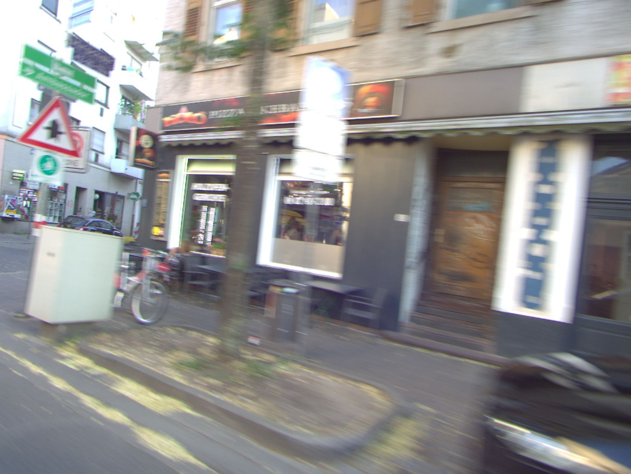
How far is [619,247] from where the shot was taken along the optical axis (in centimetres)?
924

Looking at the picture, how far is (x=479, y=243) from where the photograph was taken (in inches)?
279

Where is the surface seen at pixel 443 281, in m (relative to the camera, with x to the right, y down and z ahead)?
(2.41, 0.80, 7.36)

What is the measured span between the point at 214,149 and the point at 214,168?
2.14ft

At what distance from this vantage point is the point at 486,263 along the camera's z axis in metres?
6.97

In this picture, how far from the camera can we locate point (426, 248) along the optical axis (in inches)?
286

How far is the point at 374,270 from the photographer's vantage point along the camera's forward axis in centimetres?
681

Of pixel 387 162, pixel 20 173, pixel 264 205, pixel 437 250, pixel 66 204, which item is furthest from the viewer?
pixel 66 204

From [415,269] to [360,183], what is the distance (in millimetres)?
1762

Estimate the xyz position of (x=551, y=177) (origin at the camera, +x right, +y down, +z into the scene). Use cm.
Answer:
(335, -80, 564)

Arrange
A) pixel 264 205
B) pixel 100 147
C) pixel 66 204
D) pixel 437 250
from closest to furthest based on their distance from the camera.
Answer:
pixel 437 250 < pixel 264 205 < pixel 66 204 < pixel 100 147

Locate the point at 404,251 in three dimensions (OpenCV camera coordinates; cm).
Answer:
(148, 22, 652)

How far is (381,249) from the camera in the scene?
6.67 m

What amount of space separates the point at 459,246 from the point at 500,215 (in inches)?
33.5

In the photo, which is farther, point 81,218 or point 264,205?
point 81,218

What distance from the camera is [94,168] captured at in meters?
24.3

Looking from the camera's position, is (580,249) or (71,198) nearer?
(580,249)

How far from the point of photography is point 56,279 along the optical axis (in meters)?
4.17

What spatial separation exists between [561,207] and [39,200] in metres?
23.6

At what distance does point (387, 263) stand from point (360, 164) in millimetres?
1759

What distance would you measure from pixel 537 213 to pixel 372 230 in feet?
8.17

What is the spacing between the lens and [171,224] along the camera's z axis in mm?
9463

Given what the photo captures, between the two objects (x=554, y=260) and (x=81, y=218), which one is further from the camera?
(x=81, y=218)
